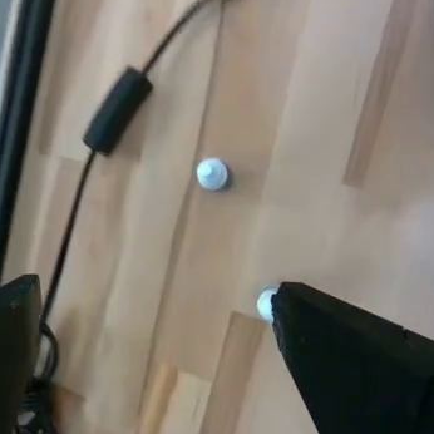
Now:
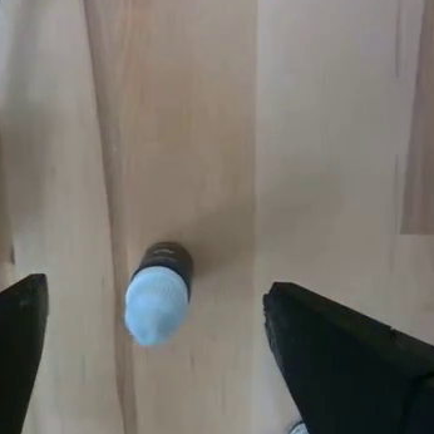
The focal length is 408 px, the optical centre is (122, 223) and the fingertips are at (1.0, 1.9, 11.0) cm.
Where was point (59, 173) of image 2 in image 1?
[178, 119]
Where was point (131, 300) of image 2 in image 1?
[200, 168]
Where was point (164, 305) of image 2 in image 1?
[216, 176]
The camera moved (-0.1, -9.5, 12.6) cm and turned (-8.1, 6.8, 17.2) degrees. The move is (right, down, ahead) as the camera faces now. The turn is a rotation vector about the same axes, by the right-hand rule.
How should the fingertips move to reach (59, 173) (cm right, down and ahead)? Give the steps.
Same point in image 1: (178, 119)
Lens distortion: small
Corrected for the turn = (178, 119) rotated by (8.1, -6.8, -17.2) degrees = (88, 51)
Parallax in y = 51 - 173 = -122 px
Pixels from centre = 51 - 223 = -172 px
Depth = (focal length * move down - pixels from centre * move ahead) / parallax = (408 * (-9.5) - (-172) * 12.6) / (-122) = (-3876 - (-2167.2)) / (-122) = -1708.8 / (-122) = 14.0 cm
Right of the camera = (x - centre x) * depth / focal length = (59 - 122) * 14.0 / 408 = -2.2 cm
Down from the camera = (y - centre y) * depth / focal length = (173 - 223) * 14.0 / 408 = -1.7 cm
From the fingertips = (right, down, depth) - fingertips = (-2.2, -1.7, 14.0) - (1.0, 1.9, 11.0) = (-3.2, -3.6, 3.0) cm
Would the fingertips close on that exact spot? no
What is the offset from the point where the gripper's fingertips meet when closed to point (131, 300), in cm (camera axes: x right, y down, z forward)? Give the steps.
Same point in image 1: (200, 168)
Lens distortion: small
Corrected for the turn = (200, 168) rotated by (8.1, -6.8, -17.2) degrees = (124, 96)
Parallax in y = 96 - 300 = -204 px
Pixels from centre = 96 - 223 = -127 px
Depth = (focal length * move down - pixels from centre * move ahead) / parallax = (408 * (-9.5) - (-127) * 12.6) / (-204) = (-3876 - (-1600.2)) / (-204) = -2275.8 / (-204) = 11.2 cm
Right of the camera = (x - centre x) * depth / focal length = (131 - 122) * 11.2 / 408 = 0.2 cm
Down from the camera = (y - centre y) * depth / focal length = (300 - 223) * 11.2 / 408 = 2.1 cm
From the fingertips = (right, down, depth) - fingertips = (0.2, 2.1, 11.2) - (1.0, 1.9, 11.0) = (-0.8, 0.2, 0.2) cm
Would the fingertips close on that exact spot? yes
